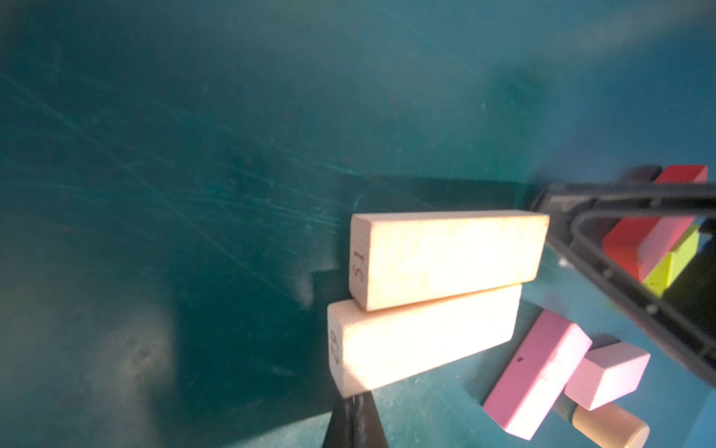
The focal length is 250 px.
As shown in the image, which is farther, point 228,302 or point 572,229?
point 572,229

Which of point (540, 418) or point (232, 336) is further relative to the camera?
point (540, 418)

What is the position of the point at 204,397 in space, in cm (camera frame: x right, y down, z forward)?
(-4.5, 4.4, 7.6)

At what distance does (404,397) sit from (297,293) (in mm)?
70

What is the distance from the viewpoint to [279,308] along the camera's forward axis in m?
0.078

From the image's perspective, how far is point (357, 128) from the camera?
74mm

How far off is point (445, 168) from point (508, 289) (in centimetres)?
4.7

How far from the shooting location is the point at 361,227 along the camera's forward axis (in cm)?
7.0

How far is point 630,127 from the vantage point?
12.5 centimetres

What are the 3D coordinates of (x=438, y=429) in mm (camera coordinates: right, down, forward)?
(43, 89, 127)

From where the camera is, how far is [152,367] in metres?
0.068

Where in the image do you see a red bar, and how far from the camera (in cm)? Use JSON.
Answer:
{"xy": [639, 240], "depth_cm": 13.0}

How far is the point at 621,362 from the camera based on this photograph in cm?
16.0

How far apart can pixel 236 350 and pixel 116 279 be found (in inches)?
1.37

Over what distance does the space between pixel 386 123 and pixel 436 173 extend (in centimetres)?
2.5

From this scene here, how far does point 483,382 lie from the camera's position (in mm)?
133

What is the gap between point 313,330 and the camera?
0.278 feet
